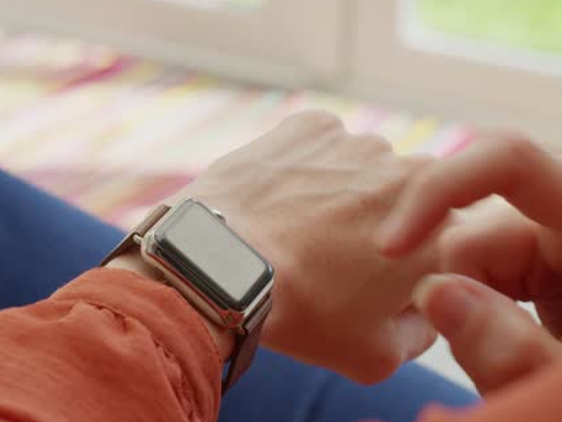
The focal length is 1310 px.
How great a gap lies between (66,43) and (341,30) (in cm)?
63

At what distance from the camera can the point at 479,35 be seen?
2507mm

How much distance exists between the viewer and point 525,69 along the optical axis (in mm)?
2361

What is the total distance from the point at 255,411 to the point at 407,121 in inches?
56.2

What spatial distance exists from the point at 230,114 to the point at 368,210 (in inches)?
59.5

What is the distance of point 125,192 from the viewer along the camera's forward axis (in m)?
2.09

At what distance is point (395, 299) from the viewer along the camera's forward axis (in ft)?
3.02

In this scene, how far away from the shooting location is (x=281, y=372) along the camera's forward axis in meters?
1.06

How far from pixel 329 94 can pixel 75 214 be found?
58.0 inches

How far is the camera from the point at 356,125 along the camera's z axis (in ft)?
7.73

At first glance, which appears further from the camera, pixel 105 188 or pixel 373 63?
pixel 373 63

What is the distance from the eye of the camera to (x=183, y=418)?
684mm

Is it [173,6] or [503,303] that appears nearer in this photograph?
[503,303]

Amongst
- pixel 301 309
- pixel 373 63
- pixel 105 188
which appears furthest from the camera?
pixel 373 63

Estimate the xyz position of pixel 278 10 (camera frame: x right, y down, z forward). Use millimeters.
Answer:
(-5, -393, 2567)

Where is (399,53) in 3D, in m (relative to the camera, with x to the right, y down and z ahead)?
(0.22, -0.30, 2.48)

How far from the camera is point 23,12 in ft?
9.40

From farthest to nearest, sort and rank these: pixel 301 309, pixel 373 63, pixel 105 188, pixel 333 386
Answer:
1. pixel 373 63
2. pixel 105 188
3. pixel 333 386
4. pixel 301 309

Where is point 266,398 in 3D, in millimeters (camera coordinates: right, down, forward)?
(-12, 148, 1042)

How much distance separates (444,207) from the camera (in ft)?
2.28

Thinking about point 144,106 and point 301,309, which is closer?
point 301,309

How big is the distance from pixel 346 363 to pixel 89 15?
2.01m

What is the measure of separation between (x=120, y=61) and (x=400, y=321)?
185 centimetres
